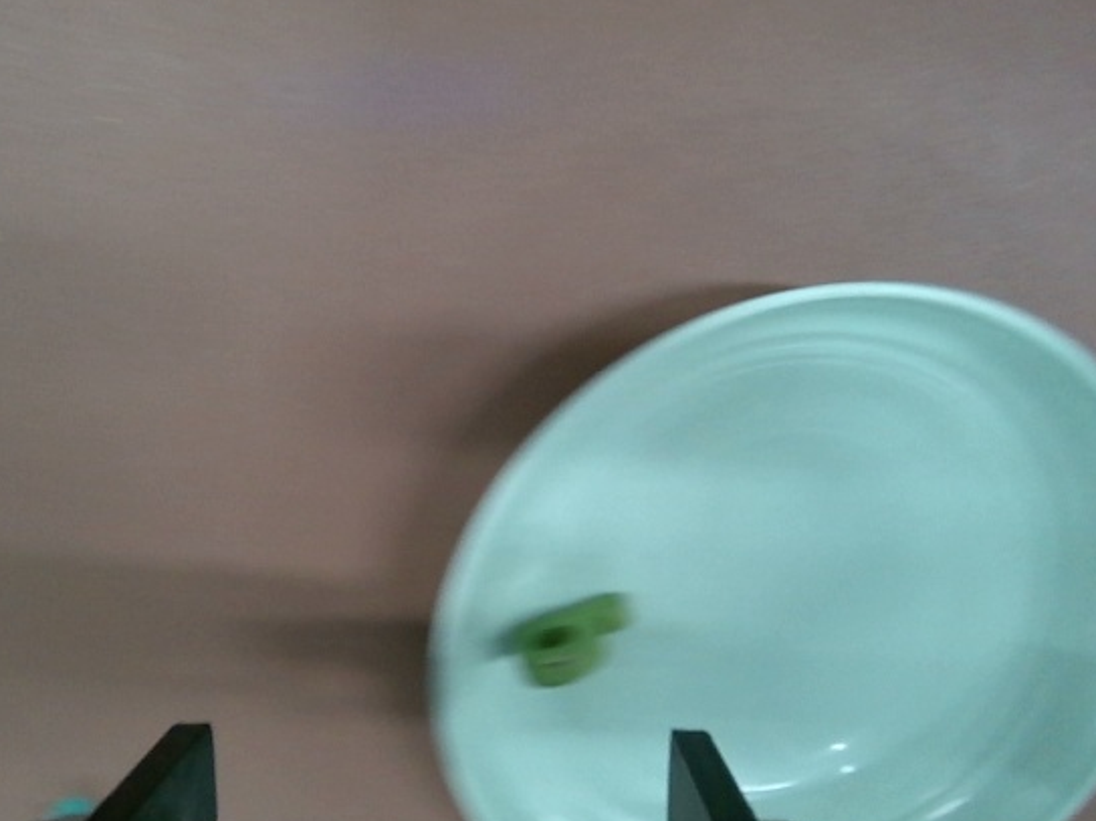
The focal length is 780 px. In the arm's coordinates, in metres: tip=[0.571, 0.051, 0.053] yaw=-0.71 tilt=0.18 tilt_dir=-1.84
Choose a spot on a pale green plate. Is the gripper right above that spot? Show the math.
Pale green plate: pixel (854, 499)
Going straight down, the gripper lands at: (444, 664)
Gap right in the picture ≈ 0.114 m
Gap up in the picture ≈ 0.033 m
Picture right, in the arm's axes = (cos(yaw), sin(yaw)) = (cos(-0.71), sin(-0.71)) = (0.758, -0.652)
Picture up, in the arm's axes = (-sin(yaw), cos(yaw)) = (0.652, 0.758)
Move = gap right × picture right + gap up × picture up = 0.114 × (0.758, -0.652) + 0.033 × (0.652, 0.758) = (0.108, -0.049) m
New position = tip + move = (0.571, 0.051) + (0.108, -0.049) = (0.679, 0.002) m
Length of the move = √(0.108² + (-0.049)²) = 0.119 m
Lined up (within 0.02 m)? 0.119 ≥ 0.02, so no
